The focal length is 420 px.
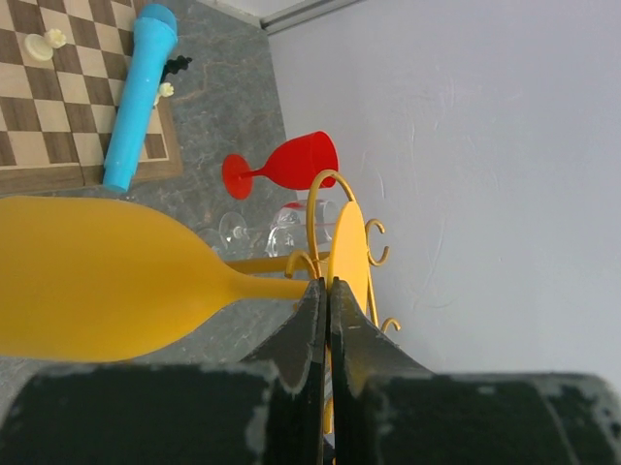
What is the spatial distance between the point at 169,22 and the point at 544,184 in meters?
0.623

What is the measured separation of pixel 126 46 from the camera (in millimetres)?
508

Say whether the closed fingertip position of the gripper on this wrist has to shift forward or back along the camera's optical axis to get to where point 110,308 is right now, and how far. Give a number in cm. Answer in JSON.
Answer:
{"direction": "forward", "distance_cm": 2.5}

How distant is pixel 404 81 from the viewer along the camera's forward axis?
769 mm

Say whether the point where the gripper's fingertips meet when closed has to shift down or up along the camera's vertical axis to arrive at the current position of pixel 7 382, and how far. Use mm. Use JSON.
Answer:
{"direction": "down", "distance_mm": 115}

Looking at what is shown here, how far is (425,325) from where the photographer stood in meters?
0.843

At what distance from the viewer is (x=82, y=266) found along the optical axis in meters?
0.174

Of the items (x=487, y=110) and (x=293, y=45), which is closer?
(x=487, y=110)

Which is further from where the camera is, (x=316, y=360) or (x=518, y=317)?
(x=518, y=317)

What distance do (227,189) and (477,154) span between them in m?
0.441

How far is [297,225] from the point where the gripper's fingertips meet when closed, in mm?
434

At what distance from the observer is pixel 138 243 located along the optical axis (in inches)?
7.13

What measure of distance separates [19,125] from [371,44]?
598 mm

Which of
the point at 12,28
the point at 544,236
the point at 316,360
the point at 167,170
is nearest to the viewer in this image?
the point at 316,360

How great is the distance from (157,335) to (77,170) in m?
0.328

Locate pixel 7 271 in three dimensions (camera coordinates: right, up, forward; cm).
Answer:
(-12.3, -1.6, 17.7)

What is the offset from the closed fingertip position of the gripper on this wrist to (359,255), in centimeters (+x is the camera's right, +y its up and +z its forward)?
(1.5, 0.9, 3.9)

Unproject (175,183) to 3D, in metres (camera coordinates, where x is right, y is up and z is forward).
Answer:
(-0.184, 0.067, 0.585)

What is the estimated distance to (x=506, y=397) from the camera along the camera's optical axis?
0.031 metres

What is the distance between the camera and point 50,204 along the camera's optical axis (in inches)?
7.76

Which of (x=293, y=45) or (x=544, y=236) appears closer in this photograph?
(x=544, y=236)

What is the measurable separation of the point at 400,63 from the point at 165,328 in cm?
71.9

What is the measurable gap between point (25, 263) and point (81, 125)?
0.322 metres

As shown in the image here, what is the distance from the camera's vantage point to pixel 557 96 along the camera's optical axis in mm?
663

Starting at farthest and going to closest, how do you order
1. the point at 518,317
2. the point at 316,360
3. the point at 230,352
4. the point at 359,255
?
the point at 518,317
the point at 230,352
the point at 359,255
the point at 316,360

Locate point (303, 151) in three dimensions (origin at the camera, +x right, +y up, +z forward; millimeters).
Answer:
(-10, 116, 605)

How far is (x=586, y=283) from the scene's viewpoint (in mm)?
696
